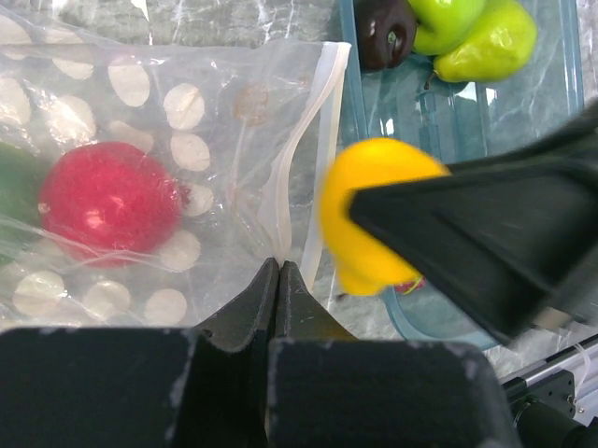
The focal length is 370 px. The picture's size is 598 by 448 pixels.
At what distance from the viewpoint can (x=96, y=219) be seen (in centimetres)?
23.1

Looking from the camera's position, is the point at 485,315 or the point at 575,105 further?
the point at 575,105

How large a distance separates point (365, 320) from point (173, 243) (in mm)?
200

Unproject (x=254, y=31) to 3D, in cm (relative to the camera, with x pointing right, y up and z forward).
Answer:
(-3.6, 16.2, 30.0)

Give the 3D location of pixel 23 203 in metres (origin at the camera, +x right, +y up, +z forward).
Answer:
(-0.185, 0.016, 0.245)

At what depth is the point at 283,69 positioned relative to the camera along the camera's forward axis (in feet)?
1.011

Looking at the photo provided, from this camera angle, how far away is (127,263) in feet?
0.856

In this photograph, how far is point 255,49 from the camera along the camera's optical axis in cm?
30.1

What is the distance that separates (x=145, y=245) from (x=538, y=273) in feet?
0.758

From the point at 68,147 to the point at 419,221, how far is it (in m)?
0.245

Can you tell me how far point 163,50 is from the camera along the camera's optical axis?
0.275 metres

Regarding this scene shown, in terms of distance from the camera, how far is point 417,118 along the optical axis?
14.51 inches

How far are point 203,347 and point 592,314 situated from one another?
14.5 cm

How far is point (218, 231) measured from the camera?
0.950 feet

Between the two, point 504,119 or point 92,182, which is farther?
point 504,119

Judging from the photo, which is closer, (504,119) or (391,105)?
(391,105)

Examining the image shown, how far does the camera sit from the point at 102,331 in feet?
0.111

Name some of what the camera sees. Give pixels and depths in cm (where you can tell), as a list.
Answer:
- clear crinkly bag (215,75)
- white zipper (295,137)
- teal tray (486,121): 40.6 cm
